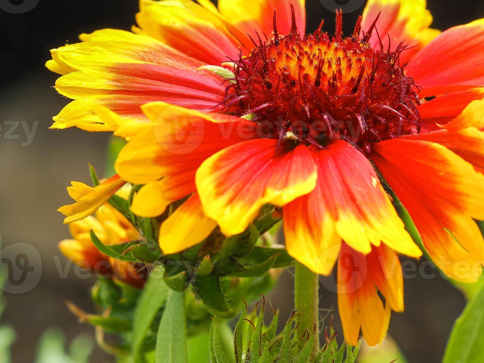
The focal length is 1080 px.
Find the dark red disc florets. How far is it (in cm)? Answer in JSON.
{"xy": [325, 89], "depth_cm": 15.2}
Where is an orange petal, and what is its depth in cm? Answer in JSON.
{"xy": [127, 79], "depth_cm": 14.6}
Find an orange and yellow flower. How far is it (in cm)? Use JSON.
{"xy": [327, 128], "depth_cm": 14.7}
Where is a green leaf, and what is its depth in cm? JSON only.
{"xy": [141, 331], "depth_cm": 15.2}
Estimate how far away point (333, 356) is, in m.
0.13
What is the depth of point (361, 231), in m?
0.13
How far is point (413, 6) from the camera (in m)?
0.17
